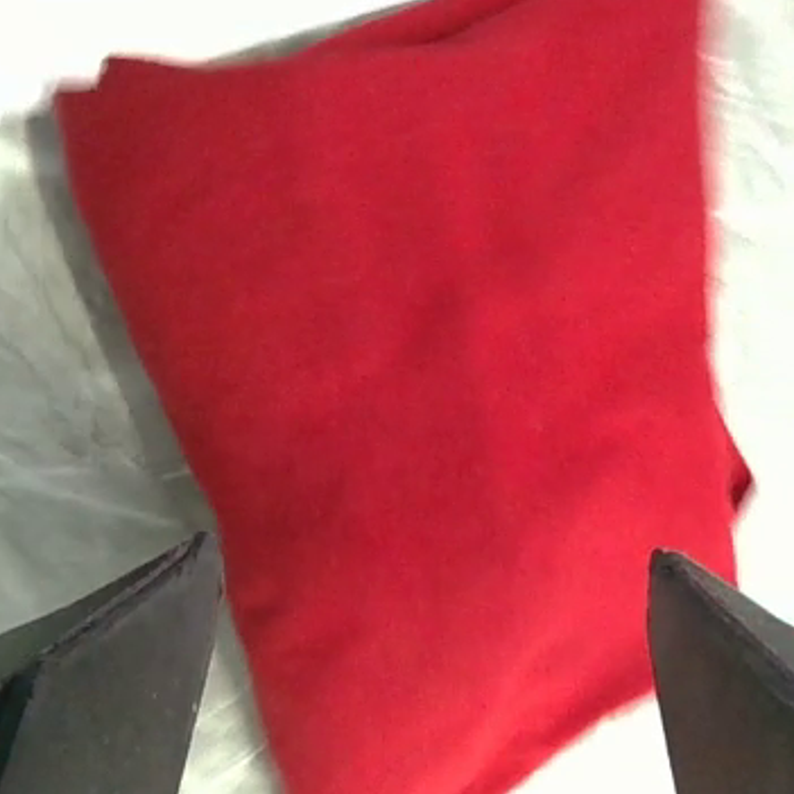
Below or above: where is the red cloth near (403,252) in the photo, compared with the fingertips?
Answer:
above
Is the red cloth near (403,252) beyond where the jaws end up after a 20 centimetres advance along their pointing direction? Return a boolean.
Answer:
false
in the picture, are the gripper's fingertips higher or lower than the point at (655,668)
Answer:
higher
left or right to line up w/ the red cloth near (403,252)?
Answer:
left
